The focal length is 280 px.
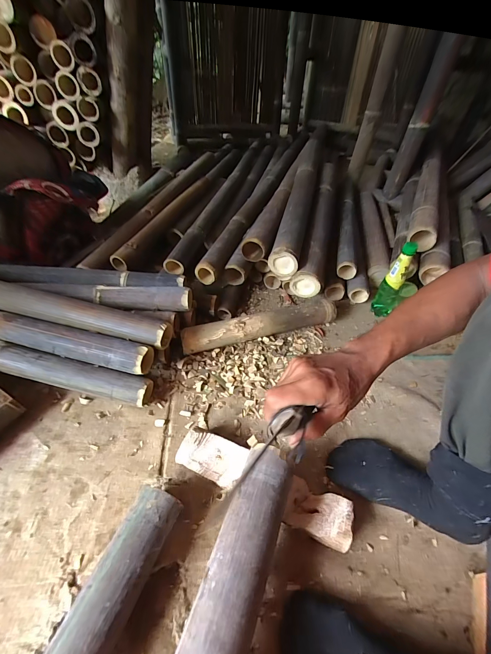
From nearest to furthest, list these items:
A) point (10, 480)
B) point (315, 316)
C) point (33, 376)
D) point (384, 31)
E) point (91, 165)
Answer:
1. point (10, 480)
2. point (33, 376)
3. point (315, 316)
4. point (91, 165)
5. point (384, 31)

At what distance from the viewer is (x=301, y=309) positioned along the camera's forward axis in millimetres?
731

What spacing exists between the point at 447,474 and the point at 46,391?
29.09 inches

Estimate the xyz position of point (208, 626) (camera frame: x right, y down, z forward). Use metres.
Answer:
(-0.040, 0.327, 0.309)

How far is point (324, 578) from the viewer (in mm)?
424

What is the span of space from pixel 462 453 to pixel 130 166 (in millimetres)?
1358

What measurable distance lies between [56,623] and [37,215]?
86.8cm

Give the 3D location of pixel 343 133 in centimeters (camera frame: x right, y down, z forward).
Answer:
(64.3, -127.1, 186.1)

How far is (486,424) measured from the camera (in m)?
0.306

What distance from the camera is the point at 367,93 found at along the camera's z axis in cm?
167.4

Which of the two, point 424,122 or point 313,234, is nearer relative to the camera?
point 313,234

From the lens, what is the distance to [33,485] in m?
0.495

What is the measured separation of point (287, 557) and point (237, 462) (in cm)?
15.6

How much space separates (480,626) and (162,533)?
0.452 metres

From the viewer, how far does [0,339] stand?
59.9cm

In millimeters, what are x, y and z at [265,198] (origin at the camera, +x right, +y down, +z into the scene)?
(84, -550, 1216)

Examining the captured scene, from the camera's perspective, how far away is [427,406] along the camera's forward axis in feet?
2.027

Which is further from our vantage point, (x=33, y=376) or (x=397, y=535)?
(x=33, y=376)

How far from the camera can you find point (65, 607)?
39.0cm

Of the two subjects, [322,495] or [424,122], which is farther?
[424,122]

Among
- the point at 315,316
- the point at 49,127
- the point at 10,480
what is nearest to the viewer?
the point at 10,480

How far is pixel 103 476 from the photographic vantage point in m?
0.508

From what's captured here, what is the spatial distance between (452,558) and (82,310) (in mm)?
797
